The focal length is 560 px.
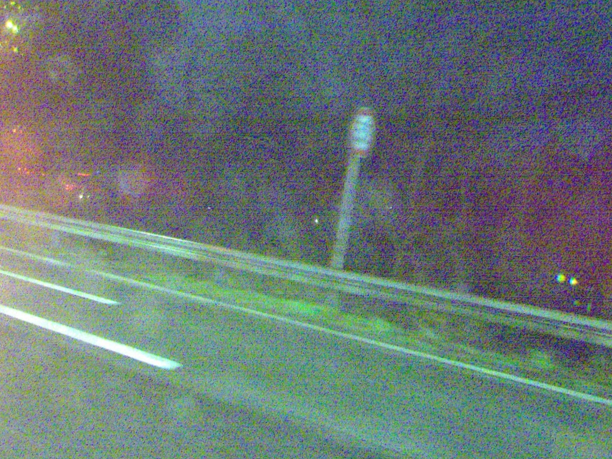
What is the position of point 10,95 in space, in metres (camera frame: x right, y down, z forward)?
(-11.23, -4.91, 19.86)

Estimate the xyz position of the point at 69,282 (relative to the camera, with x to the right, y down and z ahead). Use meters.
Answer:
(-3.71, 0.82, 8.44)

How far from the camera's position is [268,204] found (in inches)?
647

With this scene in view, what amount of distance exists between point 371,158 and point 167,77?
957 inches

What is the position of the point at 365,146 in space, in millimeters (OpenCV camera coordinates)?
(905, -1242, 8957)

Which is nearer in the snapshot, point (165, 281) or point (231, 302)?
point (231, 302)

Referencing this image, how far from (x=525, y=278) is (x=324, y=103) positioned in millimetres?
8442

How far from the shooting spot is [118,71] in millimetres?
18398

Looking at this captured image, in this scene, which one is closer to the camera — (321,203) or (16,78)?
(321,203)

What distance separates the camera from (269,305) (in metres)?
8.60

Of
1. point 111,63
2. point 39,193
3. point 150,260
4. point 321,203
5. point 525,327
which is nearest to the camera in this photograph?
point 525,327

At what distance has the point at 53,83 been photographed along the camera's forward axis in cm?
1686

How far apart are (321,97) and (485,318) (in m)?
11.0

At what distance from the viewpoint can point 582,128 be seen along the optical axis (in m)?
11.9

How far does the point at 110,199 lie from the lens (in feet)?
62.6

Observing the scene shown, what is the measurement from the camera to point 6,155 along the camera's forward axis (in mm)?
18674

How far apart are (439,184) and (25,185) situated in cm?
1197

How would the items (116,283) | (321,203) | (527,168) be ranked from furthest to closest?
(321,203) > (527,168) > (116,283)

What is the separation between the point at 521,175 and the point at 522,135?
3.40 feet

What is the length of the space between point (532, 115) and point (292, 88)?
543cm

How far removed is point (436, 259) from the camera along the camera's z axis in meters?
12.3

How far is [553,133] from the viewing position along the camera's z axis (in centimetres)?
1210
